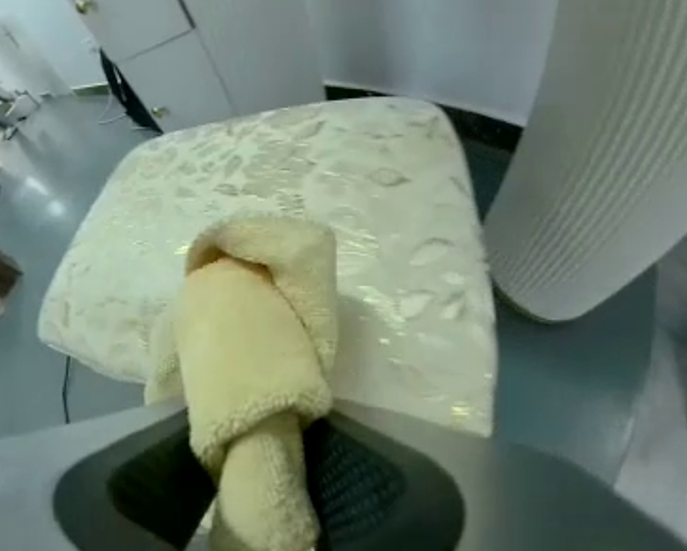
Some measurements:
**Question:** What's the depth to the spot at pixel column 57, row 53?
1. 3594 mm
2. 2033 mm
3. 6355 mm
4. 1150 mm
**Answer:** 4

**Question:** Who's closer to the camera, the spot at pixel column 354, row 65 or the spot at pixel column 515, row 231?
1. the spot at pixel column 515, row 231
2. the spot at pixel column 354, row 65
**Answer:** 1

**Question:** Let me know the depth of the spot at pixel column 472, row 141.
1. 783 mm
2. 379 mm
**Answer:** 1

